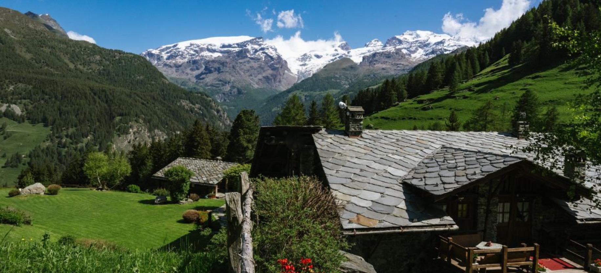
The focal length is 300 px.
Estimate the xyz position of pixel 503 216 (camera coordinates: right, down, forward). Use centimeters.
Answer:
(820, 322, 1231)

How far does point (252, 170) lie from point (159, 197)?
96.5ft

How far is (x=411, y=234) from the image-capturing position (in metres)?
10.5

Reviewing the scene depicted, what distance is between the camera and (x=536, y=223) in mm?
12648

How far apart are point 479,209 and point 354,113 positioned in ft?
21.5

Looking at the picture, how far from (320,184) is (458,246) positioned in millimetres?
4963

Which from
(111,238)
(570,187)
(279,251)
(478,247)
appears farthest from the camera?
(111,238)

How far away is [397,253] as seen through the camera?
34.2ft

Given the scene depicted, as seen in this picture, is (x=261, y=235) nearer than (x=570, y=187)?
Yes

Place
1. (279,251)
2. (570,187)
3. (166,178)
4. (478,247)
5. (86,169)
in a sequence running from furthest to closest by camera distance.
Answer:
(86,169) → (166,178) → (478,247) → (570,187) → (279,251)

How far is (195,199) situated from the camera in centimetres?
4278

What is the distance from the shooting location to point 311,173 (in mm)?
13539

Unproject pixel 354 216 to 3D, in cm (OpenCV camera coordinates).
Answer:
(180, 262, 1006)

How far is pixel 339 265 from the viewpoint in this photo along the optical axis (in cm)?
673

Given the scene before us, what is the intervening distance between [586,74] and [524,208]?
18.9 ft

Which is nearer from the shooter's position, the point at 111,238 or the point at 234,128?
the point at 111,238

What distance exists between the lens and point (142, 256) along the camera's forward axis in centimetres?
628

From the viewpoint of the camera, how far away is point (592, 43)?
339 inches

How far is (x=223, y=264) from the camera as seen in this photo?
20.6 ft

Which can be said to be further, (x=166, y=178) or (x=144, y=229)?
(x=166, y=178)

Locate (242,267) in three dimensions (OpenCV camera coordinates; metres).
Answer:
(-0.89, 2.01, 4.67)

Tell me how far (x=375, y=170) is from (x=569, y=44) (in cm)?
734

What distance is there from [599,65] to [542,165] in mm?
3441
